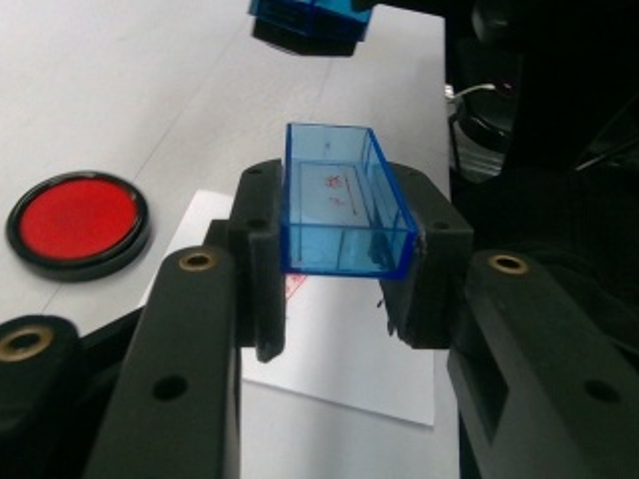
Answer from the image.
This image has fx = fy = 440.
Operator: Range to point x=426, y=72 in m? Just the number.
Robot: 0.41
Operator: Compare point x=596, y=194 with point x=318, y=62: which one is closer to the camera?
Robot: point x=596, y=194
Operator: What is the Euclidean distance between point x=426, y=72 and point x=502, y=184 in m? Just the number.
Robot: 0.14
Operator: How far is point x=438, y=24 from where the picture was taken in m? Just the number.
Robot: 0.49
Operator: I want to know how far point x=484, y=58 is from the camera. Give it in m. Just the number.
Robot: 0.94
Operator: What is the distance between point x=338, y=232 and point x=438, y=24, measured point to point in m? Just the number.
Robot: 0.49
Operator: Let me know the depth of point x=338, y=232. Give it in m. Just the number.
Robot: 0.09
